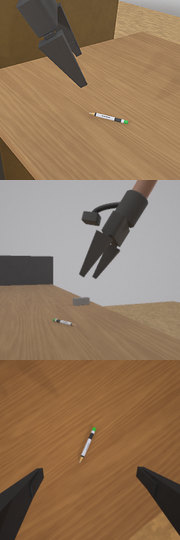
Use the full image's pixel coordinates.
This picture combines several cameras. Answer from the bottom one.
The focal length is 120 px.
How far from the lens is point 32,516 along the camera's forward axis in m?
0.225

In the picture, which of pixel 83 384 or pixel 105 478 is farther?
pixel 83 384

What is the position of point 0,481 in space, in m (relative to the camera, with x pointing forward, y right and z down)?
(0.240, -0.199, 0.070)

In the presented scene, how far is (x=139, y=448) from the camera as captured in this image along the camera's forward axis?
258 mm

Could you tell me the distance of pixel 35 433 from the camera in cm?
26.6

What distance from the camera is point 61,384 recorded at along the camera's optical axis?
0.297 metres

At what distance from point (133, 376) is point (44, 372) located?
23.3 cm

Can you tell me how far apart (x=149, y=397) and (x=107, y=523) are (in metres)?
0.291

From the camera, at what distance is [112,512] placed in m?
0.229

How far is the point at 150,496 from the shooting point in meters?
0.237

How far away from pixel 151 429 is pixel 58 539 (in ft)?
0.966

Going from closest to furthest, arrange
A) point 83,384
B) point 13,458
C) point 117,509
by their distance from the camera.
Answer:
point 117,509, point 13,458, point 83,384

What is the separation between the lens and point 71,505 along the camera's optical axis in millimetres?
231

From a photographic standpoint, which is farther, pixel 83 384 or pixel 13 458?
pixel 83 384

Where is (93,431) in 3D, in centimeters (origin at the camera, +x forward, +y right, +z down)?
(26.0, 0.6, -4.1)

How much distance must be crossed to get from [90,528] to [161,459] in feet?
0.645

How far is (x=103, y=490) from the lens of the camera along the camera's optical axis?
0.782 ft
